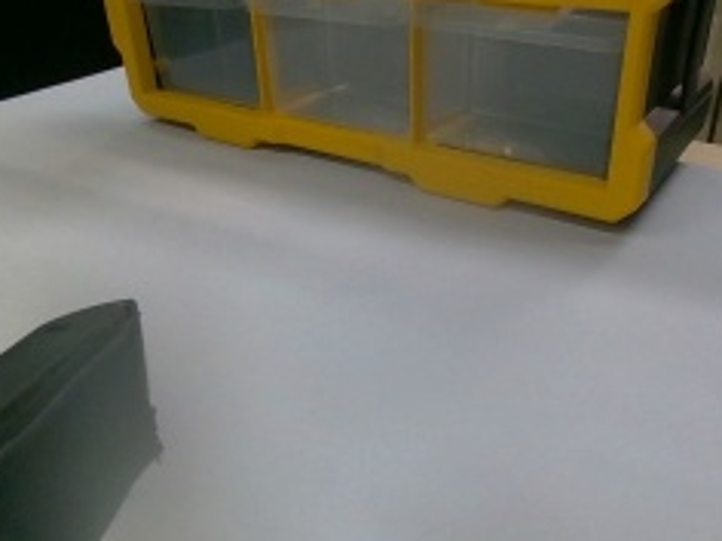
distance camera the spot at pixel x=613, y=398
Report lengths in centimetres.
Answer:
23.3
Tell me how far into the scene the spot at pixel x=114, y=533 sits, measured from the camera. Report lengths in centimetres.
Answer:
19.7
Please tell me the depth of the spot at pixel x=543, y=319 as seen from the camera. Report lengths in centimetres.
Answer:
27.7
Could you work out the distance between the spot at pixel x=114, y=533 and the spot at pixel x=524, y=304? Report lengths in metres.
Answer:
0.180
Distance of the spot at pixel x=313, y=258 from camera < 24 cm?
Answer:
no
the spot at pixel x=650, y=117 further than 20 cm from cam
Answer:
yes
